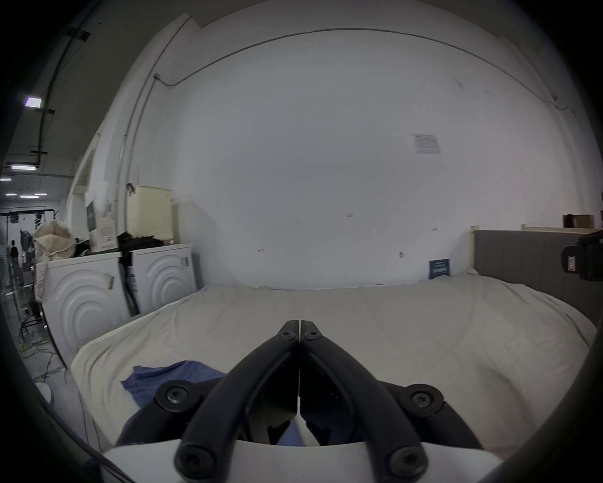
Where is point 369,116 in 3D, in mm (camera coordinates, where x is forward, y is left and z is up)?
(1054, -504, 934)

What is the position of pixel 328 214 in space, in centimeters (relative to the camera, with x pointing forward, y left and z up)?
(117.4, -17.4, 18.3)

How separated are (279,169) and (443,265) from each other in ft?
4.533

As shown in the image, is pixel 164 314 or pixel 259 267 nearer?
pixel 164 314

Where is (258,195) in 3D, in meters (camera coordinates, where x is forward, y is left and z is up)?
(1.267, 0.316, 0.349)

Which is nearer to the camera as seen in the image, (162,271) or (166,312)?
(166,312)

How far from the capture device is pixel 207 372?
35.4 cm

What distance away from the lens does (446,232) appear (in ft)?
3.283

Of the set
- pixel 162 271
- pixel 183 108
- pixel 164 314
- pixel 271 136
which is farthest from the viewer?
pixel 183 108

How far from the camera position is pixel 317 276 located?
47.52 inches

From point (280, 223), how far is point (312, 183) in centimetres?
35.5

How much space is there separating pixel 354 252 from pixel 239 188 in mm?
975

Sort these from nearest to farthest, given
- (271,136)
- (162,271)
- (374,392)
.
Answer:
1. (374,392)
2. (162,271)
3. (271,136)

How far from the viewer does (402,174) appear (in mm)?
1049

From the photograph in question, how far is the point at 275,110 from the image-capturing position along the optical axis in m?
1.191

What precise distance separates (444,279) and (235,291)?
1.372 m

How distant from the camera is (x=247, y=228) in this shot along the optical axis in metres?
1.303

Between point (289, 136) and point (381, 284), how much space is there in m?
1.255

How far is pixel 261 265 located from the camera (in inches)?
50.87

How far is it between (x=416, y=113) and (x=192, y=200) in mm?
2040

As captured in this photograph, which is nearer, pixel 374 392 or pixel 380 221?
pixel 374 392

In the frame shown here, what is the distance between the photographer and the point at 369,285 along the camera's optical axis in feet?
3.729

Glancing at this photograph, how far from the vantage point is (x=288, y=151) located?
119.8 centimetres
